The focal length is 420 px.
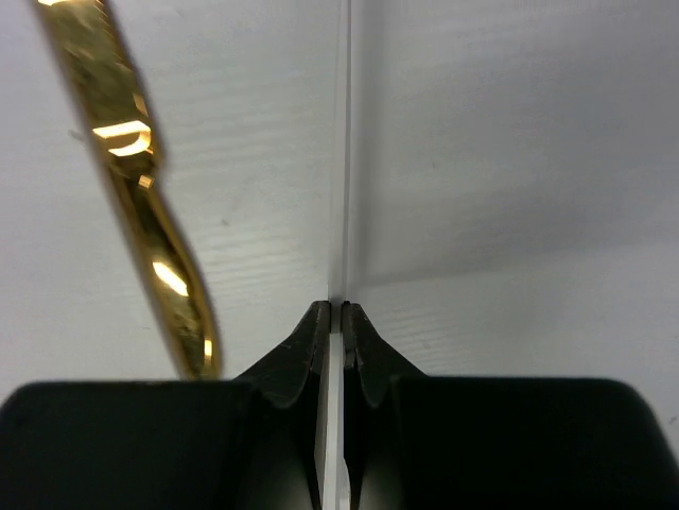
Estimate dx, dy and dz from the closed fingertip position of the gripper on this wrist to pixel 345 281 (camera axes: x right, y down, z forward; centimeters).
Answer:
(0.4, -1.0, 0.9)

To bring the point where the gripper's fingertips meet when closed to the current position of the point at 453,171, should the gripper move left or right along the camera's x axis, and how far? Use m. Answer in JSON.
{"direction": "right", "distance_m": 0.039}

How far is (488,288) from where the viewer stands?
157 mm

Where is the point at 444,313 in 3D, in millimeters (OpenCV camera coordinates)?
(42, 24, 163)

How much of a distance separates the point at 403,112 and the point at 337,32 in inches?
1.19

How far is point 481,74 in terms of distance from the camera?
124mm

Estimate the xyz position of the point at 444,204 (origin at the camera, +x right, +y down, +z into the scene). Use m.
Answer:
(0.037, -0.017, 0.143)

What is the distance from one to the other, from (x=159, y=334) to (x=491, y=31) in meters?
0.163

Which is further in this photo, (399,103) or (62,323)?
(62,323)

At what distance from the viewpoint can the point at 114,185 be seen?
14.5 centimetres

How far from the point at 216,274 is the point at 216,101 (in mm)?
63

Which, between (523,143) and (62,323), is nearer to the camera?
(523,143)

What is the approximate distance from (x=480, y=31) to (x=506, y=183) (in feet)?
0.155

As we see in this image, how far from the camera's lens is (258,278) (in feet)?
0.524

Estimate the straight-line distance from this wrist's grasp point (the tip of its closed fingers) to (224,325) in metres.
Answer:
0.051

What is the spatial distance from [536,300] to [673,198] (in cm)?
5.5

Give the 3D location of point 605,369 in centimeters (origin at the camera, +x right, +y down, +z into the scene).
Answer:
(11.2, 4.8, 17.2)

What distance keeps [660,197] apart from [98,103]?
186 mm

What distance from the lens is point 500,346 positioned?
0.169 meters

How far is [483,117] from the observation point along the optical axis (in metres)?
0.129

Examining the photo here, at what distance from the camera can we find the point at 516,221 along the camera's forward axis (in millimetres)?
144

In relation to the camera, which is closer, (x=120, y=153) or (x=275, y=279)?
(x=120, y=153)

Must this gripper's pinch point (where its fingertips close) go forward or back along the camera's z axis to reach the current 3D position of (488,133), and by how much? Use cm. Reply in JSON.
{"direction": "back", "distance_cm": 1.8}

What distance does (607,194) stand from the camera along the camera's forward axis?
0.453 feet

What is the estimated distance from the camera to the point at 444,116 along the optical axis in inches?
5.10
